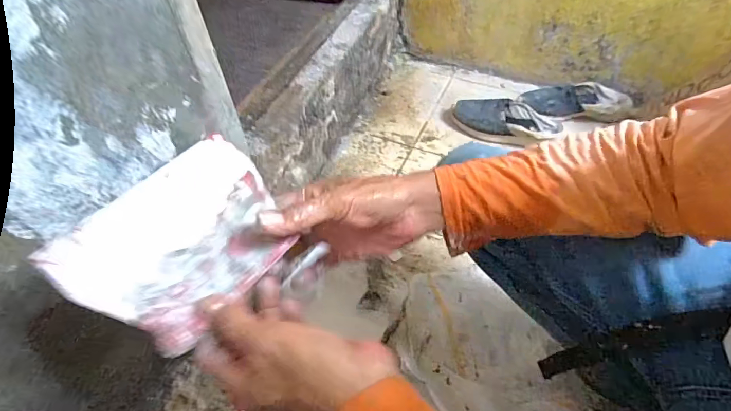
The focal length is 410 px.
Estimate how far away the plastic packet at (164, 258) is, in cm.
34.1
